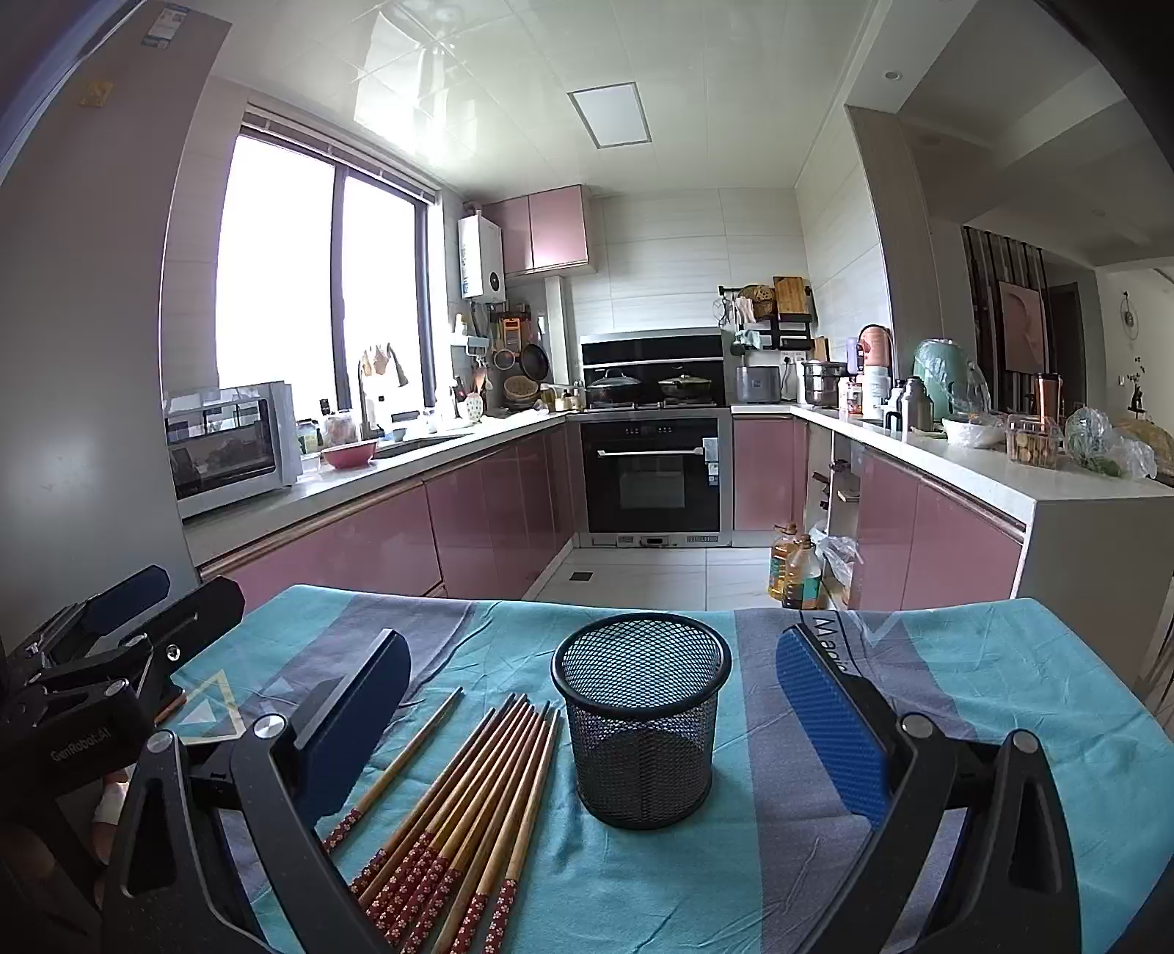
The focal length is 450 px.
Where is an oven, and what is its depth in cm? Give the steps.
Position in the image: (654, 478)
Edges: (582, 479), (730, 476)
Span in the image = sqrt((730 - 582)^2 + (479 - 476)^2) = 148 px
Physical span ≈ 82.8 cm
Depth = focal length * physical span / span in the image = 450 * 82.8 / 148 = 251.8 cm
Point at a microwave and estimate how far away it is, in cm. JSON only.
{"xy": [228, 448], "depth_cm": 72.4}
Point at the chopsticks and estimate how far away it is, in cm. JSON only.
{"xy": [470, 800], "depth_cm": 22.4}
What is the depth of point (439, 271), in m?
2.195
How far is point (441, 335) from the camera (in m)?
2.304
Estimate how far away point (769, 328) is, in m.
2.543
